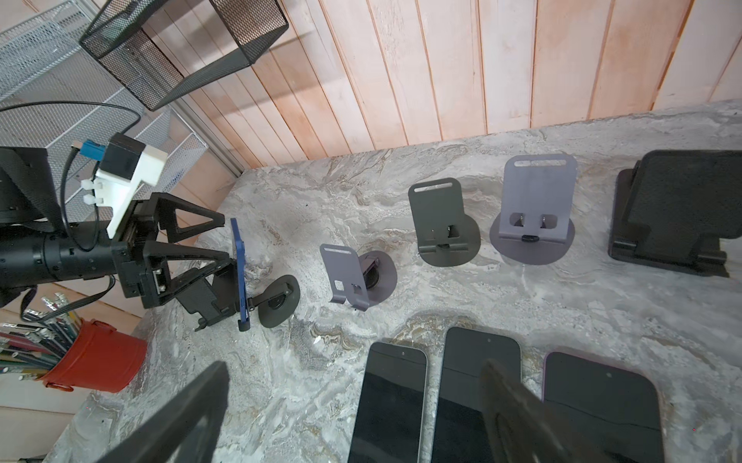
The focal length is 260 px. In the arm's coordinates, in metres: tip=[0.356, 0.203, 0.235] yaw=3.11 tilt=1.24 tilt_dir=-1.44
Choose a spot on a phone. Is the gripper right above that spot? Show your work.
Phone: at (385, 439)
Where the gripper would land: (458, 440)
Gap right in the picture ≈ -0.073 m
Gap up in the picture ≈ 0.003 m
Picture right, in the arm's axes = (cos(yaw), sin(yaw)) = (cos(3.11), sin(3.11)) = (-1.000, 0.032)
Picture up, in the arm's axes = (-sin(yaw), cos(yaw)) = (-0.032, -1.000)
Move = gap right · picture right + gap up · picture up = -0.073 · (-1.000, 0.032) + 0.003 · (-0.032, -1.000) = (0.073, -0.005) m
Target = tip + move = (0.356, 0.203) + (0.073, -0.005) = (0.429, 0.198) m
Distance to move = √(0.073² + (-0.005)²) = 0.073 m
Lined up (within 0.02 m)? 0.073 ≥ 0.02, so no
